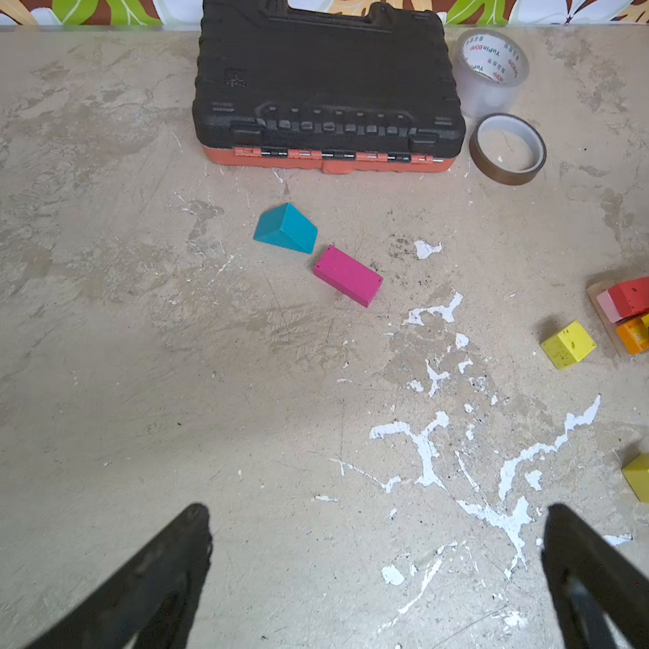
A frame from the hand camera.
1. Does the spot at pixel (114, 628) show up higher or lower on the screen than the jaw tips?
Lower.
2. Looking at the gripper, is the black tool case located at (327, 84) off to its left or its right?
left
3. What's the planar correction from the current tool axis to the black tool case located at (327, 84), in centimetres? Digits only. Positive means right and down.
-4.4, -12.1
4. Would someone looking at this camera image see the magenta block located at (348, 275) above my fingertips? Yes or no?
Yes.
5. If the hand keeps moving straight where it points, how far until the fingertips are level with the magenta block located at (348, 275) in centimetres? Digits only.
26.0
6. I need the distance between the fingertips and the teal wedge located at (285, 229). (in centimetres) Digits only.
28.5
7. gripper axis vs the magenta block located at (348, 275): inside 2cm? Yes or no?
No.
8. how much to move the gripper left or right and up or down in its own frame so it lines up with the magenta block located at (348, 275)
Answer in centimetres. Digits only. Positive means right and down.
-2.3, 2.9
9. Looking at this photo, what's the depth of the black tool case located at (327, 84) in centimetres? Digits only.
36.0
